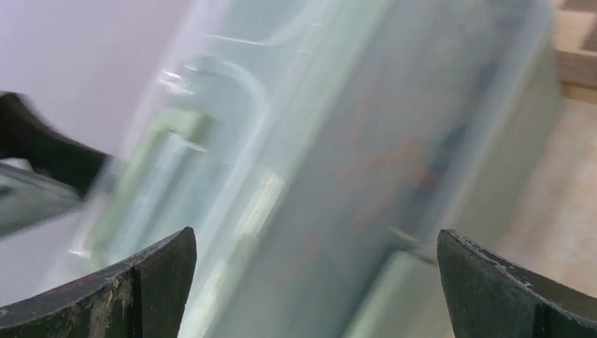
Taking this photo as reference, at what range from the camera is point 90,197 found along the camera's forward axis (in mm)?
324

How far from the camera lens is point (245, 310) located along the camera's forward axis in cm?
19.4

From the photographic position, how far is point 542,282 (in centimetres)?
9.2

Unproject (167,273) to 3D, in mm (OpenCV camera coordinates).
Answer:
(-39, 31, 123)

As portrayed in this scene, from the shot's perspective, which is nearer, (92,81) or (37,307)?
(37,307)

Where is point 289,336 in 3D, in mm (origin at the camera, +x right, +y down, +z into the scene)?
(-5, 89, 212)

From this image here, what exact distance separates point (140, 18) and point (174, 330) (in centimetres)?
63.3

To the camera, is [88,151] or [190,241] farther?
[88,151]

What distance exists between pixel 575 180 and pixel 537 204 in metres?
0.030

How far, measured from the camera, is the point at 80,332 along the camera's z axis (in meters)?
0.080

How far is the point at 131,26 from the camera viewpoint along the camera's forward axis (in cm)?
65.1

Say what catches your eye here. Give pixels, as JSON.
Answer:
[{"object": "blurred toolbox", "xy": [332, 141]}]

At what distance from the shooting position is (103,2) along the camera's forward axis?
0.621 meters

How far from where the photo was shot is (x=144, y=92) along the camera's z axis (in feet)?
2.270

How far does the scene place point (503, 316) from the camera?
0.299 ft

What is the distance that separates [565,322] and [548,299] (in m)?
0.013

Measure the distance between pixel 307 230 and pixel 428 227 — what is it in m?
0.071
